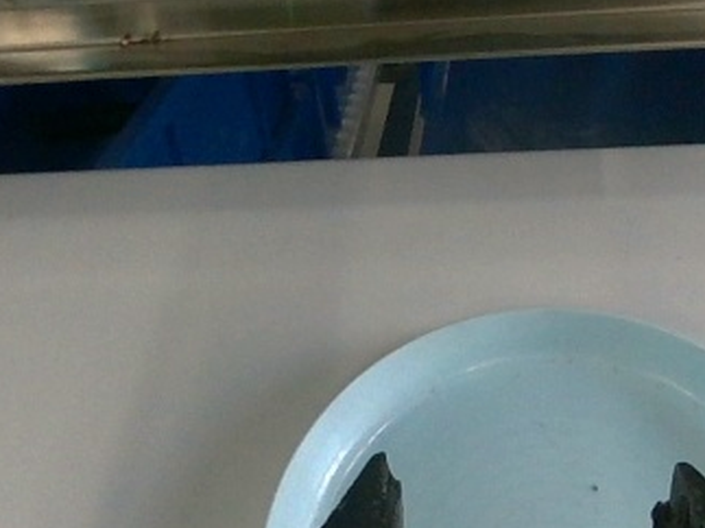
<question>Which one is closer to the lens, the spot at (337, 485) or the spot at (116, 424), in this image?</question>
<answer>the spot at (337, 485)</answer>
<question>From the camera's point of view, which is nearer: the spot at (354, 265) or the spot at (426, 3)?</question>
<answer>the spot at (426, 3)</answer>
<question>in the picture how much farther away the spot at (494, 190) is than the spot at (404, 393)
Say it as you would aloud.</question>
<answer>three inches</answer>
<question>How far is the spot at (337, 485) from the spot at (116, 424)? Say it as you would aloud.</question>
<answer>four inches</answer>
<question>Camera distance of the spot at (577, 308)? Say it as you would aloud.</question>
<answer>fourteen inches</answer>
